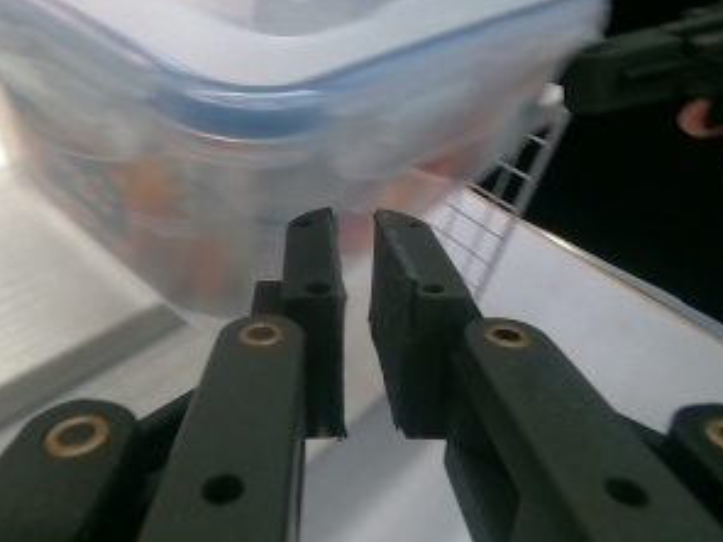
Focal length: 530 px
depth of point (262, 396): 6.1 centimetres
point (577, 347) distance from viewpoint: 45.9 centimetres
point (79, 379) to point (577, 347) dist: 38.3 centimetres
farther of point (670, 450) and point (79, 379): Point (79, 379)
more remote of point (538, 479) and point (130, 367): Point (130, 367)
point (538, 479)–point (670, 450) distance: 2.0 centimetres
